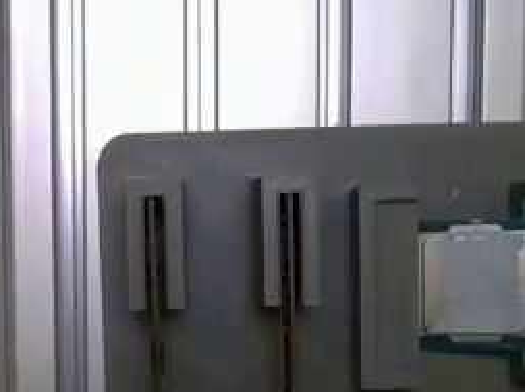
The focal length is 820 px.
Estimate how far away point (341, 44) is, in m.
0.238
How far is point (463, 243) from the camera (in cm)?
22.8
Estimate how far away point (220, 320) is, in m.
0.236
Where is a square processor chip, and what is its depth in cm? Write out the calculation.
Position in the image: (482, 270)
Opposite edges: (483, 222), (483, 349)
Apparent size = 349 - 222 = 127 px
Real size ≈ 3.5 cm
Distance = focal length × real size / apparent size = 820 × 3.5 / 127 = 22.6 cm
